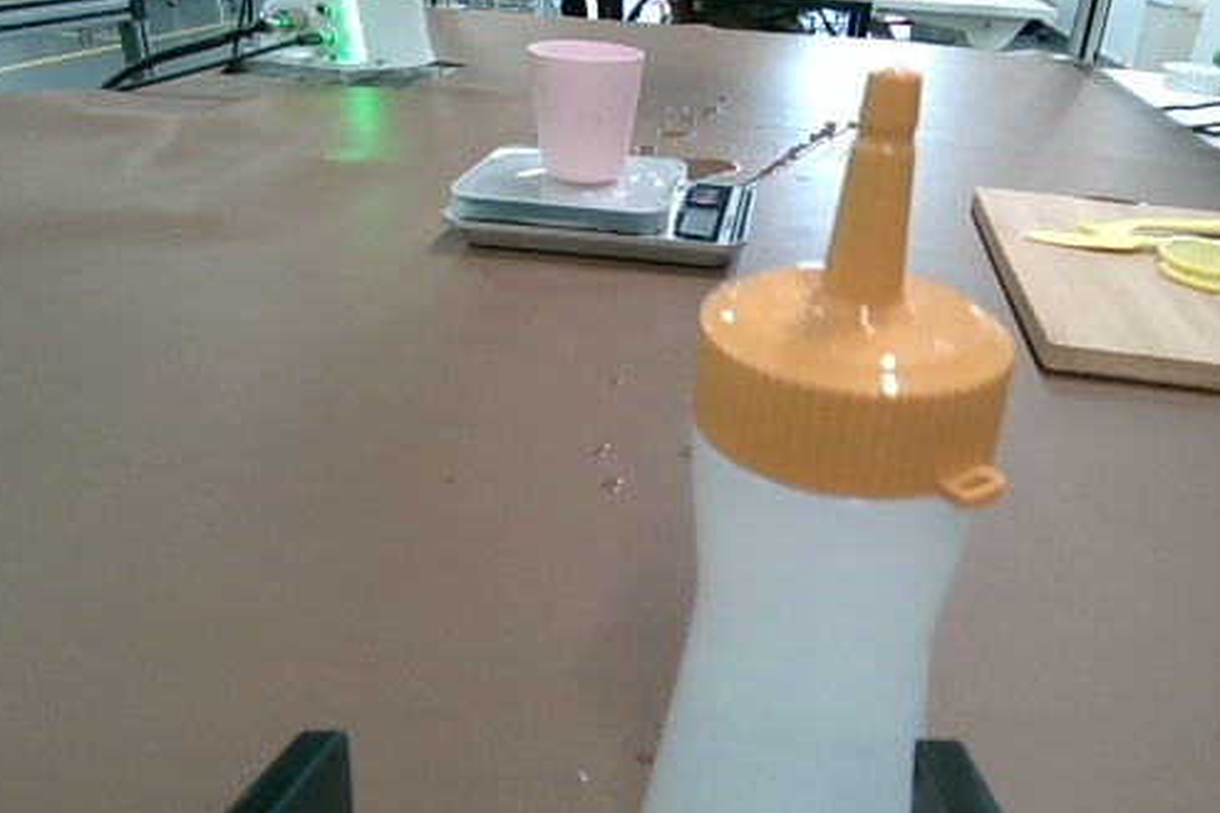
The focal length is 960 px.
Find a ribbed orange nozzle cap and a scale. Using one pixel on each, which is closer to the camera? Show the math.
Ribbed orange nozzle cap: pixel (854, 380), depth ≈ 14.1 cm
Scale: pixel (655, 216), depth ≈ 62.0 cm
Compare the depths: 14.1 < 62.0
Answer: ribbed orange nozzle cap
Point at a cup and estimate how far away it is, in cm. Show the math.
Pixel: (583, 80)
Edge pixels: (534, 111), (636, 111)
Apparent span = 636 − 534 = 102 px
True span ≈ 6.7 cm
Depth = focal length × true span / apparent span = 960 × 6.7 / 102 = 63.1 cm
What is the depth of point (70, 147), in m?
0.783
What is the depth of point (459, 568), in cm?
34.5
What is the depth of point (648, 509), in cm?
38.6
